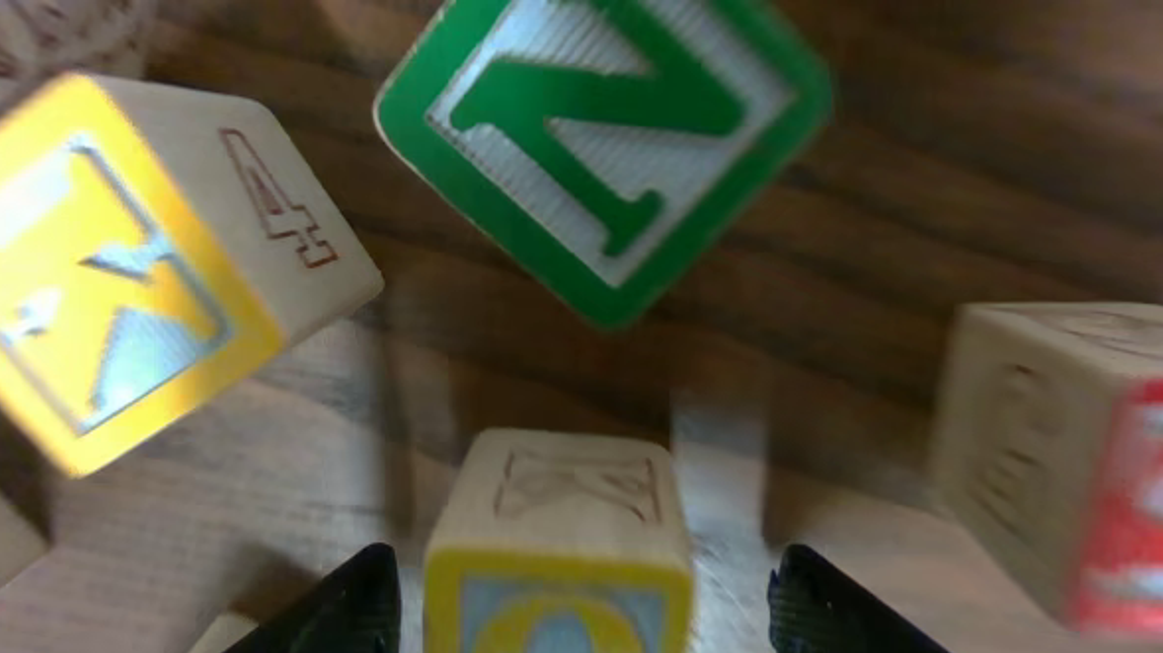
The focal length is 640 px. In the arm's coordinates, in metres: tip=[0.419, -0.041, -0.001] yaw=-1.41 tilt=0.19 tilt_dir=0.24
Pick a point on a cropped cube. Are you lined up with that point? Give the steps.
Cropped cube: pixel (1069, 456)
Spot straight below the gripper: (572, 582)
Error right in the image ≈ 0.052 m
Error up in the image ≈ 0.030 m
Image right, in the arm's axes = (cos(yaw), sin(yaw)) = (cos(-1.41), sin(-1.41)) = (0.160, -0.987)
Image up, in the arm's axes = (-sin(yaw), cos(yaw)) = (0.987, 0.160)
Move = error right × image right + error up × image up = 0.052 × (0.160, -0.987) + 0.030 × (0.987, 0.160) = (0.038, -0.047) m
Target = tip + move = (0.419, -0.041) + (0.038, -0.047) = (0.457, -0.088) m
Length of the move = √(0.038² + (-0.047)²) = 0.060 m
Lined up (within 0.02 m)? 0.060 ≥ 0.02, so no
